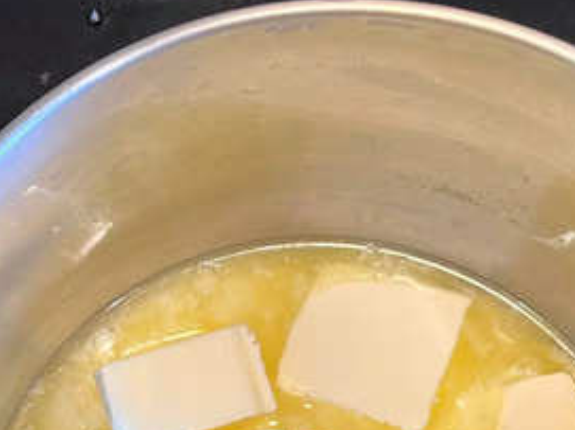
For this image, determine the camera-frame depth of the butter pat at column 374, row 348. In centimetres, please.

Estimated at 37.8 centimetres.

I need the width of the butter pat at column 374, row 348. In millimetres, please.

My estimate is 37 millimetres.

